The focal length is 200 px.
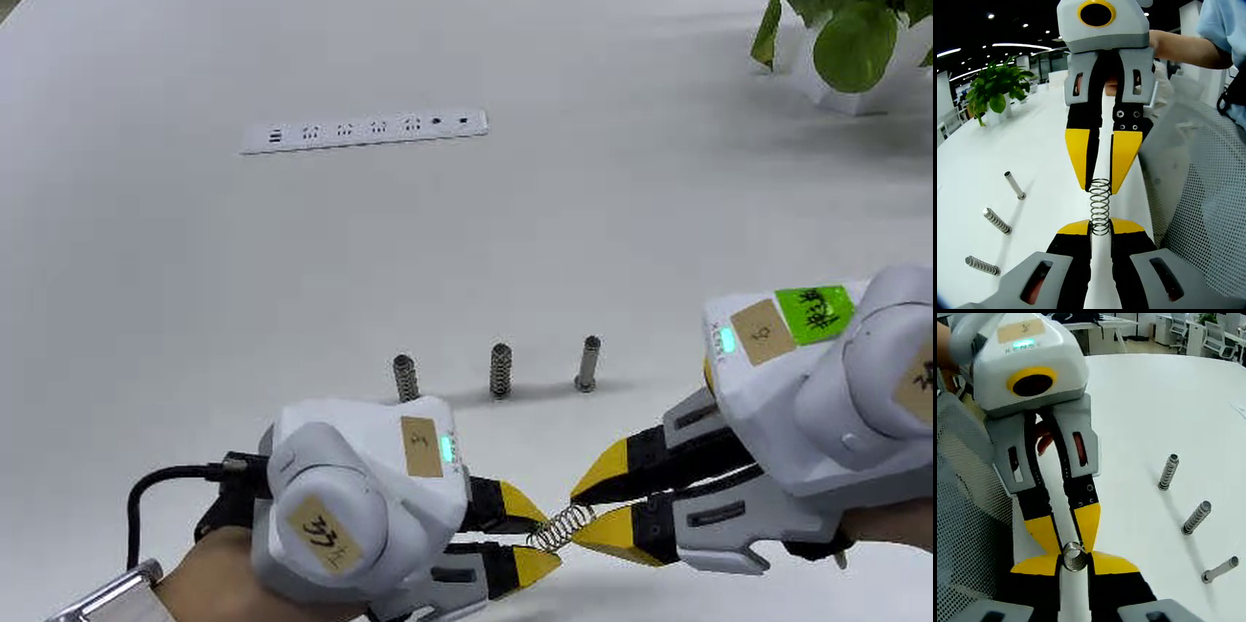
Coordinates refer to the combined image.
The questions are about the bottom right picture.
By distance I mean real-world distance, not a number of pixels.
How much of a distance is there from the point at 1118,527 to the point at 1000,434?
0.576ft

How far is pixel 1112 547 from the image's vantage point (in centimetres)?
22.5

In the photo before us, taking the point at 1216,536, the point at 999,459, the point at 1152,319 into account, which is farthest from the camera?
the point at 1152,319

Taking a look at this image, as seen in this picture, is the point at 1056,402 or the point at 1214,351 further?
the point at 1214,351

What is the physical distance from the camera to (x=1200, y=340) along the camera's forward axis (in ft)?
8.554

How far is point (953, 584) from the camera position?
0.479ft

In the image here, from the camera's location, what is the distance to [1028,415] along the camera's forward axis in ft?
0.493

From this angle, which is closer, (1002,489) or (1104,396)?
(1002,489)

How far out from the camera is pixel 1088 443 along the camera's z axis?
15.4 cm

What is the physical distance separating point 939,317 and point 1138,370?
8.618ft

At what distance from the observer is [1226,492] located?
0.271 metres

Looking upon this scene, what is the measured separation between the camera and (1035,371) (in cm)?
9.1

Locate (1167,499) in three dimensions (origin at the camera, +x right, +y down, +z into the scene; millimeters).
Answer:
(107, 45, 269)

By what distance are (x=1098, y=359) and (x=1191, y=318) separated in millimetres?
4891

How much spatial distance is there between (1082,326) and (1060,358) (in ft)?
6.772

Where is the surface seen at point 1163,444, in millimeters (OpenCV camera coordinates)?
(130, -40, 347)

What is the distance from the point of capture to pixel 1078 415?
0.152 metres

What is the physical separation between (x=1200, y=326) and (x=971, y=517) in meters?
3.899

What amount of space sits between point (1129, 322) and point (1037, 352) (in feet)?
7.555

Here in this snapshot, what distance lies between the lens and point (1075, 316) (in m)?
1.670

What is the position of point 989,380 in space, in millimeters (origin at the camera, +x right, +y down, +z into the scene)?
(-52, -45, 87)

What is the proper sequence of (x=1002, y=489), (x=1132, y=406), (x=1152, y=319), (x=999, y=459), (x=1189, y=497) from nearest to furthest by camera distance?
(x=999, y=459), (x=1189, y=497), (x=1002, y=489), (x=1132, y=406), (x=1152, y=319)

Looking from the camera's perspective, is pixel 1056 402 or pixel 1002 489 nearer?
pixel 1056 402
